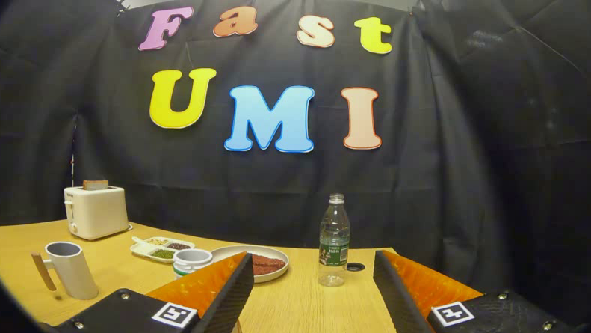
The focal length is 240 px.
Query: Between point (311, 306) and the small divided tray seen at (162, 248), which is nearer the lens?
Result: That's point (311, 306).
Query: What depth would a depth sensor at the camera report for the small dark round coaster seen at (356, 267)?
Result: It's 0.546 m away.
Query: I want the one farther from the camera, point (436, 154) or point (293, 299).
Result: point (436, 154)
